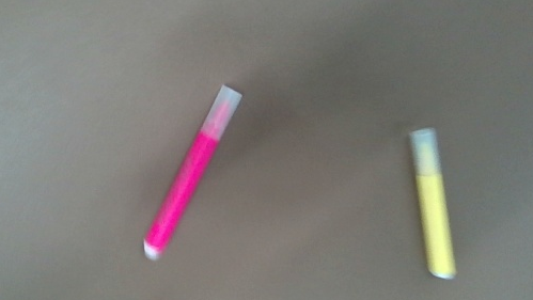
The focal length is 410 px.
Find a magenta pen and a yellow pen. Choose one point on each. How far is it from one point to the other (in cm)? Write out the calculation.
Magenta pen: pixel (190, 173), depth ≈ 30.8 cm
Yellow pen: pixel (434, 206), depth ≈ 33.9 cm
Gap in the image plane ≈ 20.0 cm
Depth gap = 33.9 − 30.8 = 3.1 cm
Total distance = √(gap in the image plane² + depth gap²) = √(20.0² + 3.1²) = 20.2 cm
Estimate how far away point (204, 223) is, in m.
0.322
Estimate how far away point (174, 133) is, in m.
0.301
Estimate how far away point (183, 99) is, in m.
0.295
